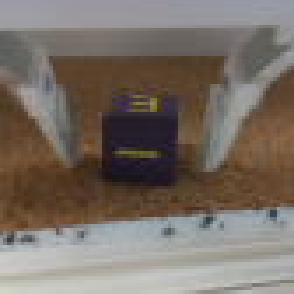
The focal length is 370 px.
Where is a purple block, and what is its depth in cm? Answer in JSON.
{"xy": [141, 131], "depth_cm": 16.5}
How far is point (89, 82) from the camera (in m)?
0.336
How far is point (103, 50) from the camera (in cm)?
43.9
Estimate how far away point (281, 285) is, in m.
0.140
